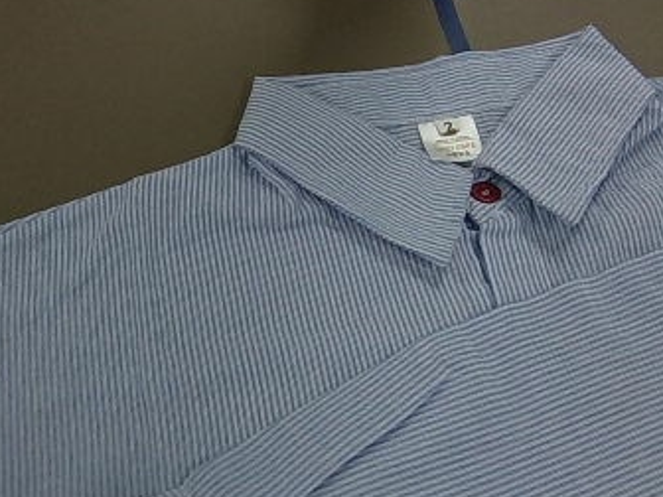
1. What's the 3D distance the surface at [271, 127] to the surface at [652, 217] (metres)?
approx. 0.168 m
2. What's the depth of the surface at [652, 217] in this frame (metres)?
approx. 0.392 m
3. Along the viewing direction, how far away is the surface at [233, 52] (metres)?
approx. 0.434 m
